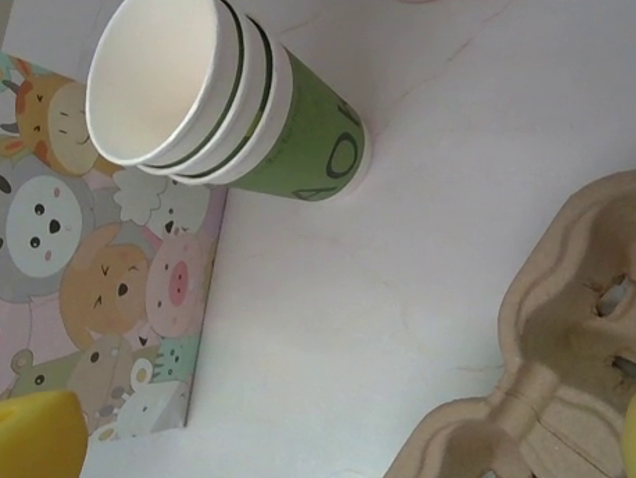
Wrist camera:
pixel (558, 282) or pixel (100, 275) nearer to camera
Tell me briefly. Looks like pixel (558, 282).
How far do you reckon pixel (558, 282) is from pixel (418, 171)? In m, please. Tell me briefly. Around 0.122 m.
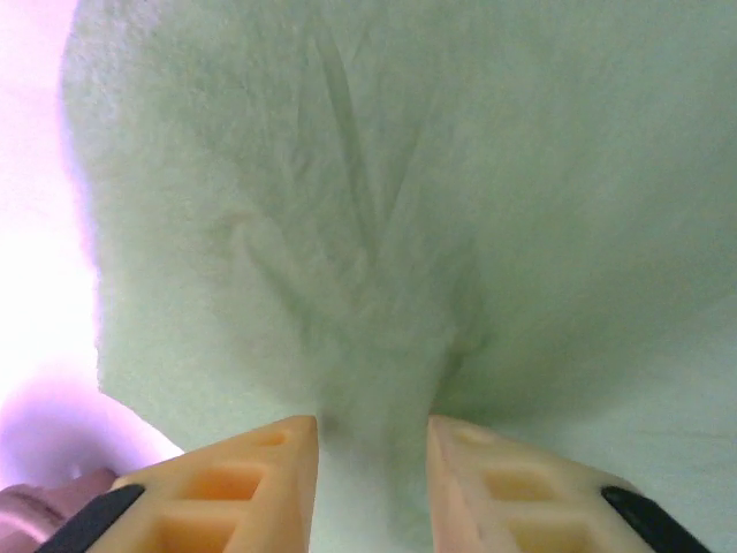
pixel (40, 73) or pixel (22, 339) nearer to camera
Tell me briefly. Looks like pixel (40, 73).
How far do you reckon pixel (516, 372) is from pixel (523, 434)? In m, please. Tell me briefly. Around 0.016 m.
